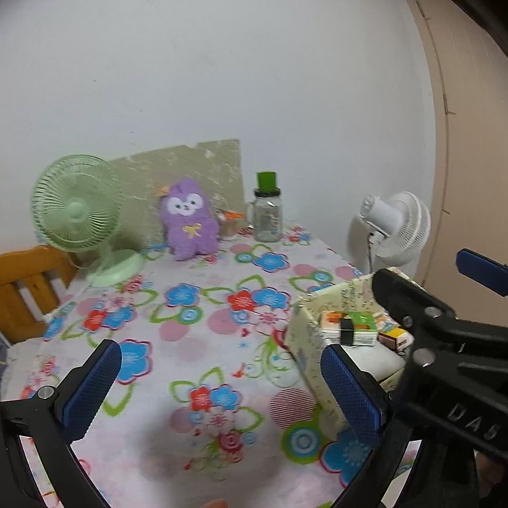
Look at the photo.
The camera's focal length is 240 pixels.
> Placing a thin print of this photo face up on a lightbox and looking down, which side would the green desk fan at pixel (76, 198) appear on: right or left?
left
> Comparing closeness to the camera, which of these claims is a mistake: the green desk fan at pixel (76, 198) is nearer or the purple plush toy at pixel (189, 223) is nearer?
the purple plush toy is nearer
> After turning the image a quarter turn clockwise, would the purple plush toy at pixel (189, 223) sit above or below the green desk fan at pixel (76, 198)?
below
> Suppose you list the objects from nearest to farthest relative to the camera. Is the green desk fan at pixel (76, 198) listed later than the purple plush toy at pixel (189, 223)?
no
